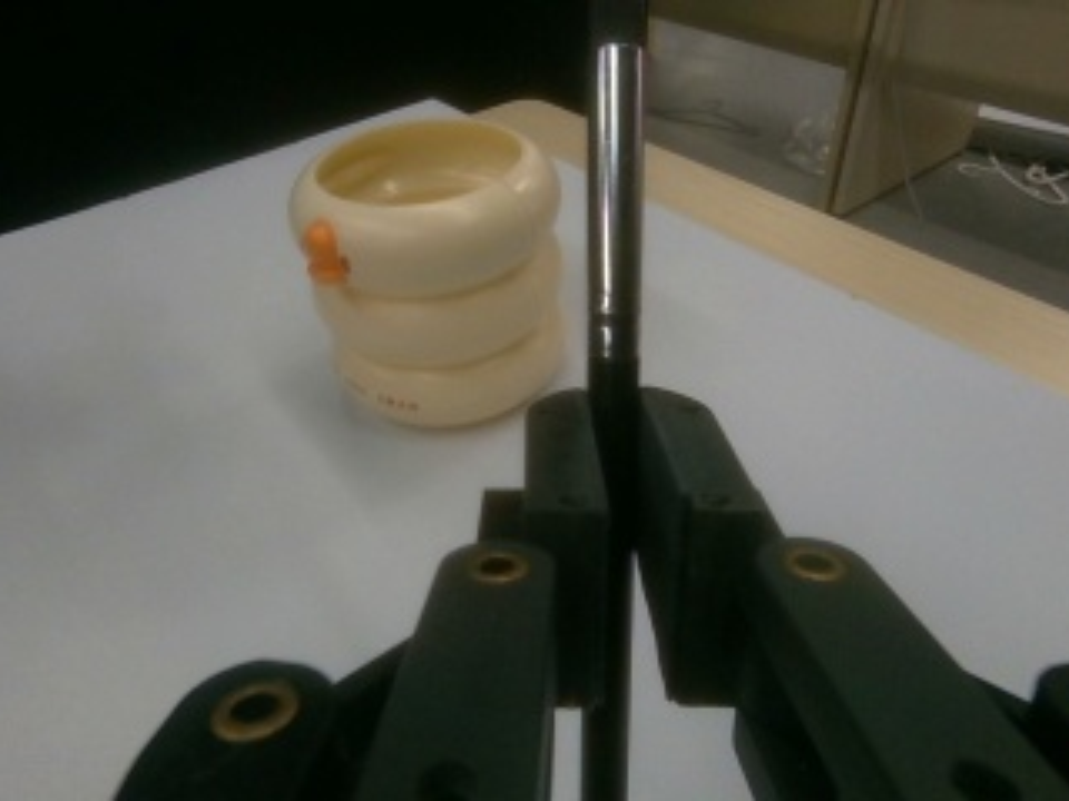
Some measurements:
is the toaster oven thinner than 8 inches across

I can't find the toaster oven in this picture.

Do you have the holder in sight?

yes

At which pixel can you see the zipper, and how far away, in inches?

I don't see the zipper anywhere in the frame.

